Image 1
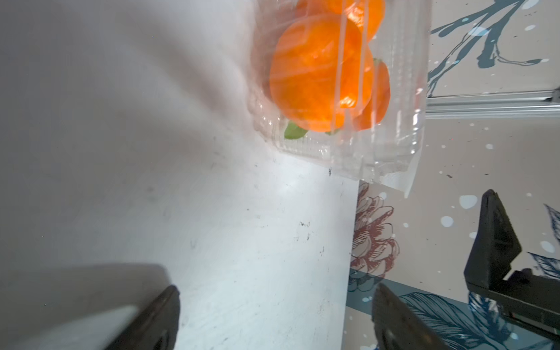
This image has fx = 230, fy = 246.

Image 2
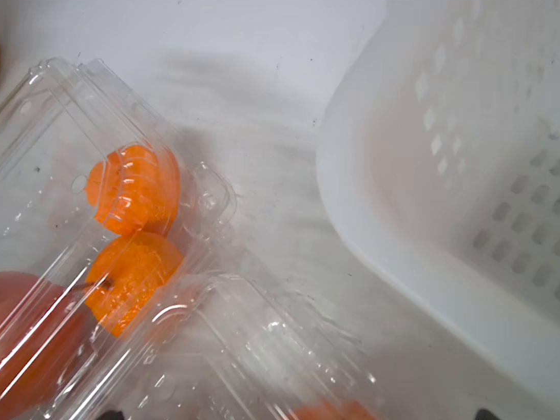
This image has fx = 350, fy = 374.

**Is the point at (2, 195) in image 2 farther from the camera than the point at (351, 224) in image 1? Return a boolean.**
False

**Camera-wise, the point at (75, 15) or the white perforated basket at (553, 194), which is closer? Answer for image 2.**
The white perforated basket at (553, 194)

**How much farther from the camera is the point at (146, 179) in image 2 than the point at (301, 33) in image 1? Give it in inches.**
3.7 inches

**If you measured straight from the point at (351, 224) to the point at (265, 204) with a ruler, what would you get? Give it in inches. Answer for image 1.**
About 15.8 inches

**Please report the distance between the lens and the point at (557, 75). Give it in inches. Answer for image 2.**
About 7.2 inches

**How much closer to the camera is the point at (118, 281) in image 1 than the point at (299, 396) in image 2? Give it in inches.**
3.8 inches

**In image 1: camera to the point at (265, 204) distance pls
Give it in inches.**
About 6.5 inches

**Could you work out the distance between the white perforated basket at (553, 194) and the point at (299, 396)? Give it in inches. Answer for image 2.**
About 6.3 inches

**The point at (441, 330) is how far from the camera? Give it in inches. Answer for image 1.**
About 19.6 inches

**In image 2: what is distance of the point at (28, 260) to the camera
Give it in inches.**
About 11.2 inches

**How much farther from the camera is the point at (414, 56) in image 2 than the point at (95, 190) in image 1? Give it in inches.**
1.3 inches

